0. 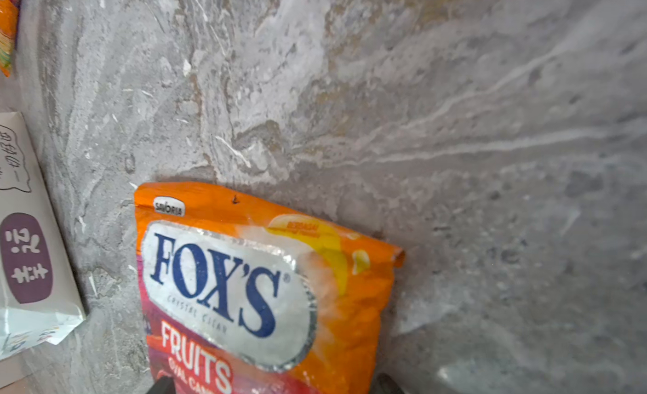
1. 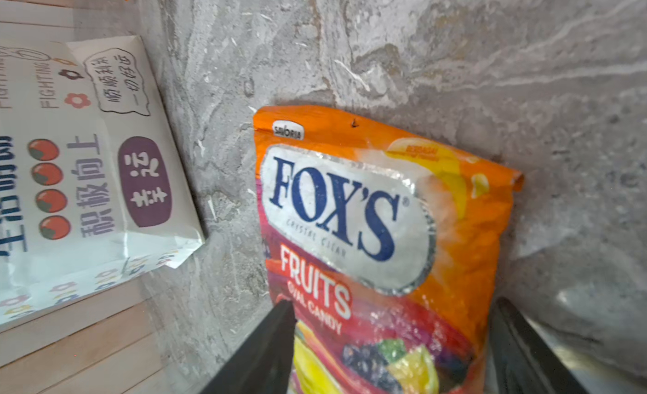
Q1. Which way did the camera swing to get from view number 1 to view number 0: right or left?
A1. right

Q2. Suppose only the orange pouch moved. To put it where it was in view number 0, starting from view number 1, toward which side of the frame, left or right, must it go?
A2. left

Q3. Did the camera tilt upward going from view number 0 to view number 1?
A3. no

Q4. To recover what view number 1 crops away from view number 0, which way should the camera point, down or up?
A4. up

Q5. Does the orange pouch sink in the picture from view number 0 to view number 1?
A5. no

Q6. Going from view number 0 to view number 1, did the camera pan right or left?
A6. left

